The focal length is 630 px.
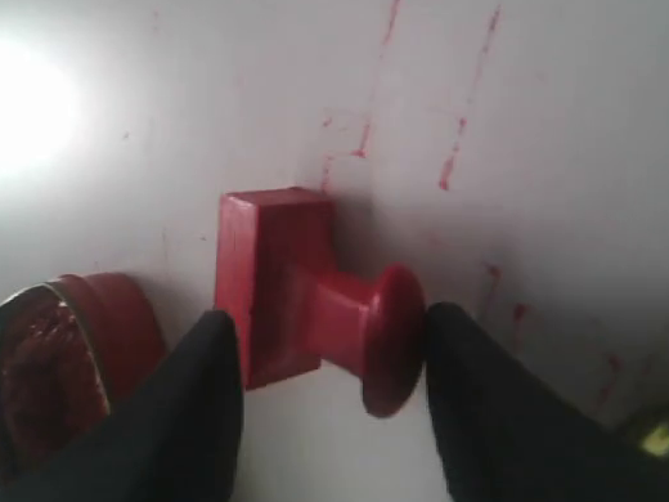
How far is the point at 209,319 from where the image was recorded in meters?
0.116

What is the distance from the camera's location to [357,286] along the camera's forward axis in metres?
0.117

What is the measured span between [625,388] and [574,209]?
0.033 metres

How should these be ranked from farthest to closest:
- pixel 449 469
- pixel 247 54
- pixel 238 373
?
pixel 247 54
pixel 238 373
pixel 449 469

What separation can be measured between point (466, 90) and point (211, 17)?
0.074 m

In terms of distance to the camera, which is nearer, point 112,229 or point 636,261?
point 636,261

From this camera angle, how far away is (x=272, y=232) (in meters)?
0.128

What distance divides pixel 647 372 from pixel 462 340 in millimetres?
38

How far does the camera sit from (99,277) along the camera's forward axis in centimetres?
19.0

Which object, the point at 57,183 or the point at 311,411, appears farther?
the point at 57,183

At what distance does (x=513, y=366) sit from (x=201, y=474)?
0.158 ft

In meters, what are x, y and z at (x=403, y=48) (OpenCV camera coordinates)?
(0.014, -0.043, 0.131)

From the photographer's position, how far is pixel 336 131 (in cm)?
14.4

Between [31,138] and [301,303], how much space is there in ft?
0.473

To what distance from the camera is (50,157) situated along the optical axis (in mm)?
212

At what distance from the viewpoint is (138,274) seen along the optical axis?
0.193m

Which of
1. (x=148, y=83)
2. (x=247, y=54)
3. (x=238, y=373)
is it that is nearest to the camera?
(x=238, y=373)

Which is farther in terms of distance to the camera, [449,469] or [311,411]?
[311,411]

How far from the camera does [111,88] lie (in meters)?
0.189

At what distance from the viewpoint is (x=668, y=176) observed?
0.354ft

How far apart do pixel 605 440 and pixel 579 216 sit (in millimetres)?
54

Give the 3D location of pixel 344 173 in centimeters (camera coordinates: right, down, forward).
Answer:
(0.2, -1.8, 14.4)

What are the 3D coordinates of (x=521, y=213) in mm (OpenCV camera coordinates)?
(36, -7, 123)
